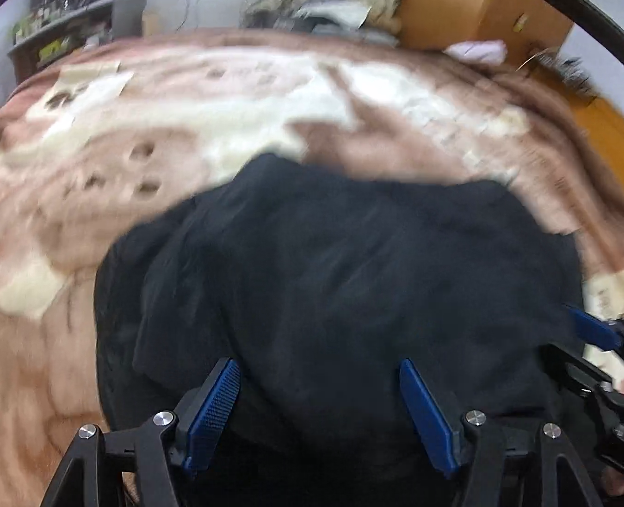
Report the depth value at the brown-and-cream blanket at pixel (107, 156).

11.4 in

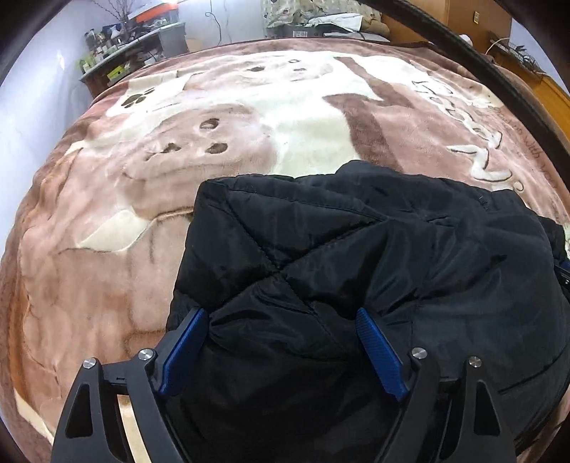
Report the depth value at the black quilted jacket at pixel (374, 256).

4.9 in

